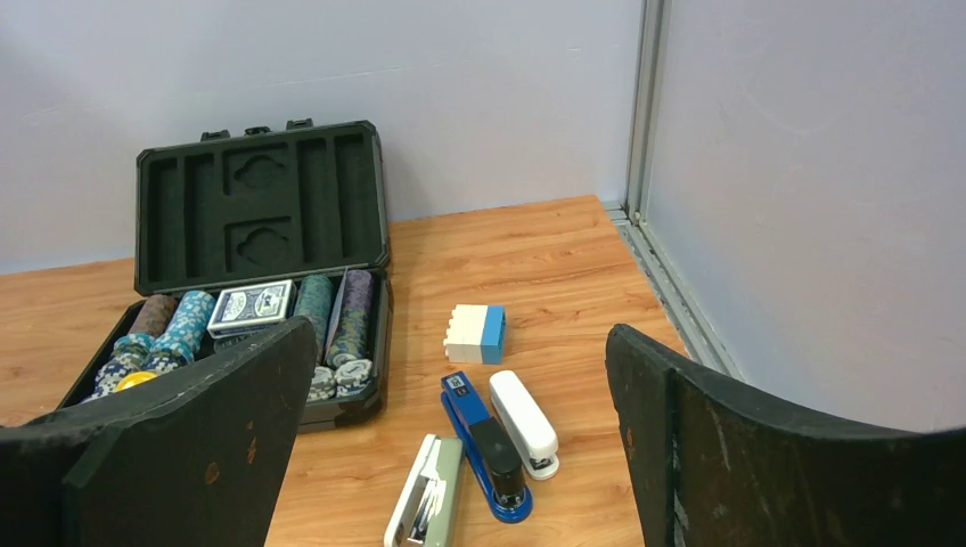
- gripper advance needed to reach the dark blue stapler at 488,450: 61 millimetres.
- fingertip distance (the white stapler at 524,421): 306 millimetres.
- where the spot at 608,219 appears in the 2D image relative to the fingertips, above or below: Above.
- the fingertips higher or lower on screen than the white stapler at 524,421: Higher.
